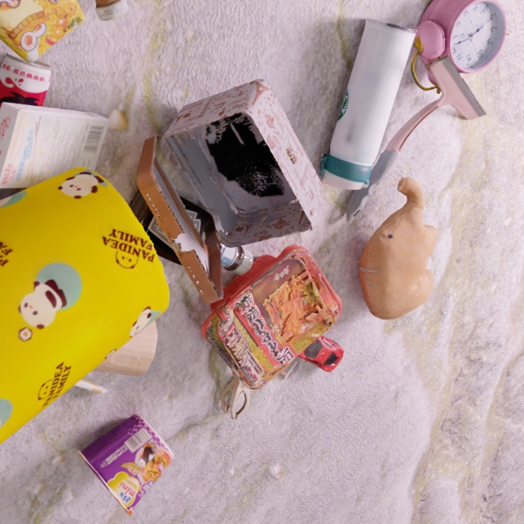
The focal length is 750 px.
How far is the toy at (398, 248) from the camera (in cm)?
111.6
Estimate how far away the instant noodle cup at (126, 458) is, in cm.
103.2
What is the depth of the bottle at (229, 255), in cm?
97.0
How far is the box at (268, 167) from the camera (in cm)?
98.0
